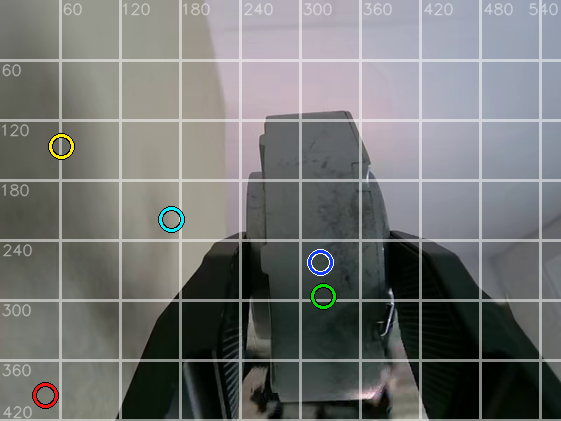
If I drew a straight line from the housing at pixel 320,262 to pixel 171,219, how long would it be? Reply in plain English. Around 10.6 inches, point to point.
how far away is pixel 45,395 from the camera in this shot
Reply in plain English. 5.1 inches.
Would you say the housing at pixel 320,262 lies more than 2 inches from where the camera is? yep
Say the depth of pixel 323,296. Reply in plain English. Somewhere near 3.3 inches.
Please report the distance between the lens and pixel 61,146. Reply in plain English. Pixel 61,146 sits about 6.1 inches away.
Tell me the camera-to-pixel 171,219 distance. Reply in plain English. Around 12.9 inches.
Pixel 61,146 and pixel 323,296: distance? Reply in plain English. Straight line: 5.5 inches.
